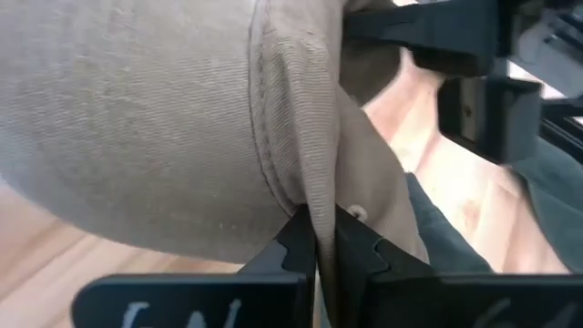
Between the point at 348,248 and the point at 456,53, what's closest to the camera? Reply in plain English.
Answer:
Looks like the point at 348,248.
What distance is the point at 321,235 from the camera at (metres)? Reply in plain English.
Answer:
Roughly 0.083 m.
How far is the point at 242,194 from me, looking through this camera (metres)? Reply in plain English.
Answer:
It's roughly 0.104 m from the lens.
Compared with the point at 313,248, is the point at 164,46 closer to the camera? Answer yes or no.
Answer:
no
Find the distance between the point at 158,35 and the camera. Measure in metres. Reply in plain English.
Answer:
Approximately 0.093 m.
